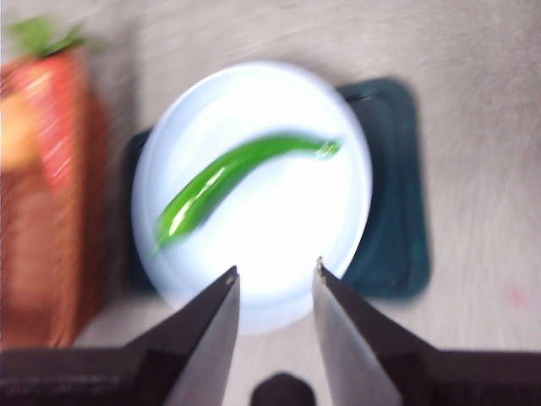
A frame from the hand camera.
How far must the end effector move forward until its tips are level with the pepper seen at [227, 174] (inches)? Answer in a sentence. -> Projected onto the approach axis, the distance from the fingertips to the pepper seen at [227, 174] comes to 6.3 inches.
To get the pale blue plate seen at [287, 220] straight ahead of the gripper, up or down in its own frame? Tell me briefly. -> It's down in the gripper's frame.
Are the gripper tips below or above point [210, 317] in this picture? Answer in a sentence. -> In the picture, the gripper tips are above point [210, 317].
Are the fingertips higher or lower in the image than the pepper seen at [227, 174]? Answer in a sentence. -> In the image, the fingertips appear lower than the pepper seen at [227, 174].
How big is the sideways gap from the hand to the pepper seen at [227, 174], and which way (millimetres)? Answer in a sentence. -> With respect to the gripper tips, the lateral displacement of the pepper seen at [227, 174] is 37 millimetres left.
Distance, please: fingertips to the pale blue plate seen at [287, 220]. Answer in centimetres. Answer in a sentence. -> Distance from the claw tips to the pale blue plate seen at [287, 220] is estimated at 15.5 centimetres.
